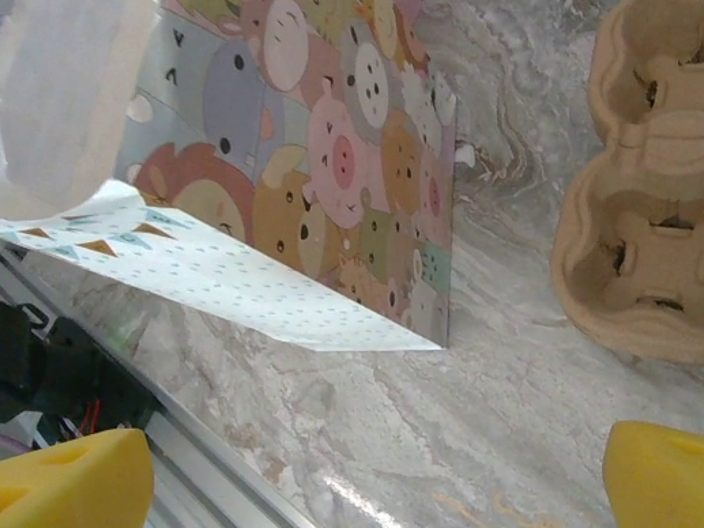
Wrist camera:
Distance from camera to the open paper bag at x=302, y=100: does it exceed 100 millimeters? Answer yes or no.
Yes
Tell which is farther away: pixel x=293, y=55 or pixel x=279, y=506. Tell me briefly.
Looks like pixel x=279, y=506.
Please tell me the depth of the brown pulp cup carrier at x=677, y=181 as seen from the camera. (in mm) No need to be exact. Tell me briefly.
That's 264 millimeters.
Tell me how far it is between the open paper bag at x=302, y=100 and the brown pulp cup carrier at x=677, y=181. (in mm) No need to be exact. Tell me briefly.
That's roughly 193 millimeters.
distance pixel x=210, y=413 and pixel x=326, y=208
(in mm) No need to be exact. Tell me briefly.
Approximately 285 millimeters.
